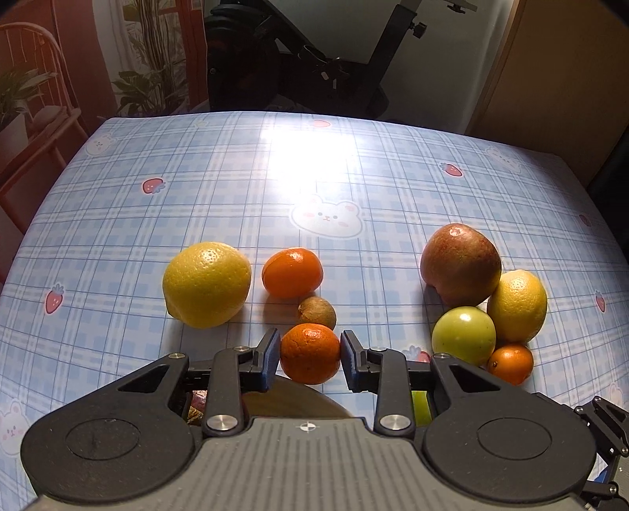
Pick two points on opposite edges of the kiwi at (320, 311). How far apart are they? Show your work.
Actual size ≈ 2.6 cm
Edge pixels: (298, 307), (336, 315)
Size in the image = √((336 − 298)² + (315 − 307)²) = 39 px
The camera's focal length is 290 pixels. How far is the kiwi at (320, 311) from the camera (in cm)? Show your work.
Distance = focal length × actual size / size in the image = 290 × 2.6 / 39 = 19.3 cm
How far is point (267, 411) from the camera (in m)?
0.160
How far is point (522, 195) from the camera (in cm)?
31.2
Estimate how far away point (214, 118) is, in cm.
35.4
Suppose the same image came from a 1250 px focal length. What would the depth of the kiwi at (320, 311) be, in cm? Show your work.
Distance = focal length × actual size / size in the image = 1250 × 2.6 / 39 = 83.3 cm
